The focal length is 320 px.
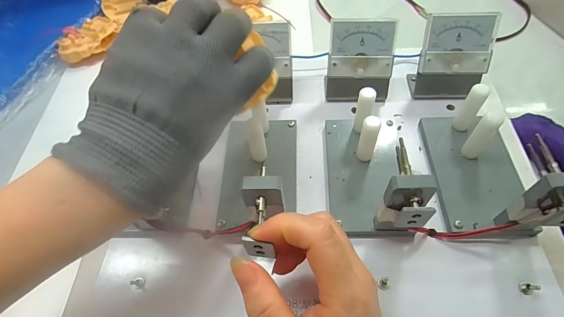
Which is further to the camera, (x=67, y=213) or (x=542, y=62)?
(x=542, y=62)

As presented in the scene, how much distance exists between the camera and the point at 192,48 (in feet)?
0.609

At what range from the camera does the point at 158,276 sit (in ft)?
0.887

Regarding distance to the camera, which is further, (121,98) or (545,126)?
(545,126)

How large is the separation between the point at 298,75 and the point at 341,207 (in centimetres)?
17.6

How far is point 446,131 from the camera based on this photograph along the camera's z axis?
1.032ft

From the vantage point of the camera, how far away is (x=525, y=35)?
1.607ft

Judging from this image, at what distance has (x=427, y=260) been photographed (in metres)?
0.261

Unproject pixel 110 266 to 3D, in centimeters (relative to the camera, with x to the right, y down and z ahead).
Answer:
(-14.3, 9.0, 27.1)

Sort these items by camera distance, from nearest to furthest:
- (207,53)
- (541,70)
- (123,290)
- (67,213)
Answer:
(67,213) → (207,53) → (123,290) → (541,70)

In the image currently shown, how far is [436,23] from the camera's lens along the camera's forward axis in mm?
309

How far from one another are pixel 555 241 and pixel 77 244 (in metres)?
0.340

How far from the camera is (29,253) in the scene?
16.3 cm

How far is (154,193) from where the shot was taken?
0.616ft

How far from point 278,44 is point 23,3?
22.14 inches

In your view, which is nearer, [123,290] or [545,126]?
[123,290]

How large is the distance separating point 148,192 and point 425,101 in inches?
11.61

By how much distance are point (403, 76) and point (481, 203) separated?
16.7 cm

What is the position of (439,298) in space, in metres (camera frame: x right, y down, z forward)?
(0.121, 0.107, 0.249)

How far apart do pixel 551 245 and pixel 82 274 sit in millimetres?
382

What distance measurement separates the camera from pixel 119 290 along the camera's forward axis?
0.265m

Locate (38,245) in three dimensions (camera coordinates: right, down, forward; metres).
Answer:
(-0.122, 0.044, 0.162)

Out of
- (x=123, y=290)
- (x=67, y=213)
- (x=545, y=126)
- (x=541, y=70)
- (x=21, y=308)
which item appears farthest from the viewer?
(x=541, y=70)
